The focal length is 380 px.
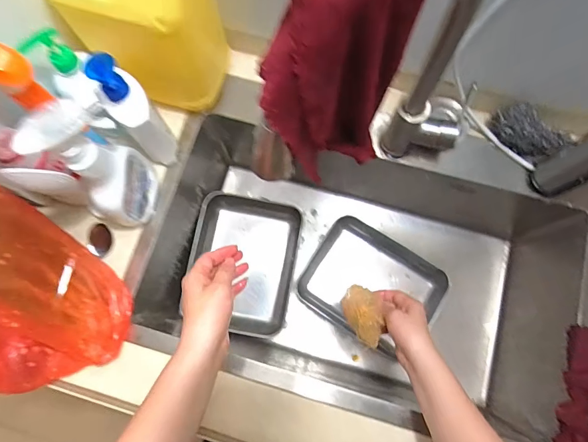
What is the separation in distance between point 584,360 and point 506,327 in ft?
0.627

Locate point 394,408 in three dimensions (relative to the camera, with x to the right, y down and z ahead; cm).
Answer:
(14.1, 26.2, 53.1)

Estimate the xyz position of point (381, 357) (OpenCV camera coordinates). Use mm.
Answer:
(164, 253, 707)

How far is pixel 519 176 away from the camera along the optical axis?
0.595 meters

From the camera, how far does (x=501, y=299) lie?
744 millimetres

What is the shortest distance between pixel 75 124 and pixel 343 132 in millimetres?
270

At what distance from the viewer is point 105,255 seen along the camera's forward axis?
1.863 ft

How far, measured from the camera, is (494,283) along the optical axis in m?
0.748

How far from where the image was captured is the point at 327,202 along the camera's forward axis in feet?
2.646

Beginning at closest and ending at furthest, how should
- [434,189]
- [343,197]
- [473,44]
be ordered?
[473,44] → [434,189] → [343,197]

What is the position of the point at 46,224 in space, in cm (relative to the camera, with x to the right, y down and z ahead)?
(-30.0, 0.4, 46.1)

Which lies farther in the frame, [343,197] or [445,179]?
[343,197]

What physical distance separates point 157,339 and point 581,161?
62.6 centimetres

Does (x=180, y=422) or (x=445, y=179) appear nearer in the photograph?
(x=180, y=422)

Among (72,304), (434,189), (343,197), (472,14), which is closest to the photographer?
(472,14)

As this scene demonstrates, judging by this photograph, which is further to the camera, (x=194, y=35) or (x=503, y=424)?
(x=503, y=424)

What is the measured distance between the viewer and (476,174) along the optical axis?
61.2cm

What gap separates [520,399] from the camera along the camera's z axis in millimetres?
619

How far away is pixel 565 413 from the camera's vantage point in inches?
20.51

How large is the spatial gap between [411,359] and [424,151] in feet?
1.049

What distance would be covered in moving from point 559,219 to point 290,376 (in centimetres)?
47.7

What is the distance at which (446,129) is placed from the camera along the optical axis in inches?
21.02

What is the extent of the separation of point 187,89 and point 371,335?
445 millimetres
